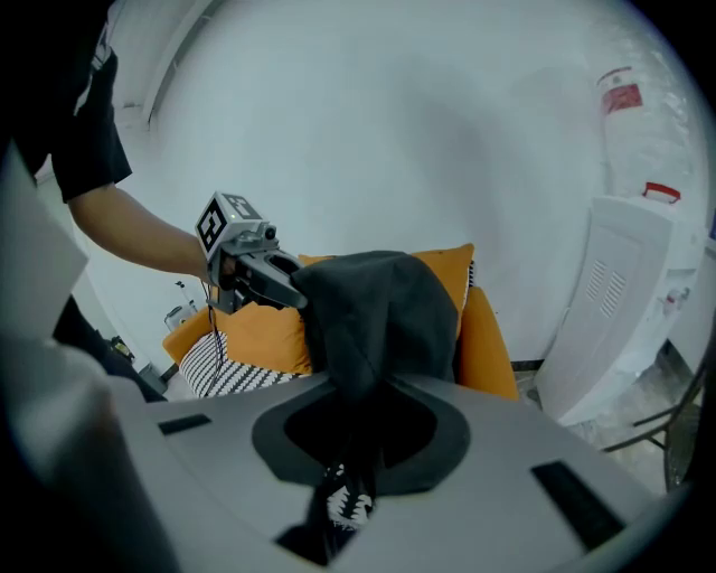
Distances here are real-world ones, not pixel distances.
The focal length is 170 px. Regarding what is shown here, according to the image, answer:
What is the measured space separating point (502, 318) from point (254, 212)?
2.653 ft

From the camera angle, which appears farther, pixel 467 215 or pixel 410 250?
pixel 410 250

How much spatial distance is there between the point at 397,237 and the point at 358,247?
0.153 meters

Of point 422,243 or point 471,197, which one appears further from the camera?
point 422,243

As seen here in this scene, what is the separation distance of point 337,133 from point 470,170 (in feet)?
1.412

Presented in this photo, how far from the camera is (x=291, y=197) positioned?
628 mm

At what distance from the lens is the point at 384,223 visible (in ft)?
1.806

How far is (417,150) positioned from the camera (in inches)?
15.66

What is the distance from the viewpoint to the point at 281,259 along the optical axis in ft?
0.777

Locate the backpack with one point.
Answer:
(380, 313)

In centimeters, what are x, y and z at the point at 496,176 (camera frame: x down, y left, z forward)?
(-30.4, -37.2, 34.5)

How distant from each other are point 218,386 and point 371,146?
3.166 feet

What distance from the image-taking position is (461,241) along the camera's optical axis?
474 millimetres

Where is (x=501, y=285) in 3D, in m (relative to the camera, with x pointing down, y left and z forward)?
(0.000, -0.482, 0.485)

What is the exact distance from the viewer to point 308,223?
2.159 feet

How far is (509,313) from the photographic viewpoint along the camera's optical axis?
514mm

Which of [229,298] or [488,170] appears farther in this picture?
[488,170]

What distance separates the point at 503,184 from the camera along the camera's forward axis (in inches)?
13.61
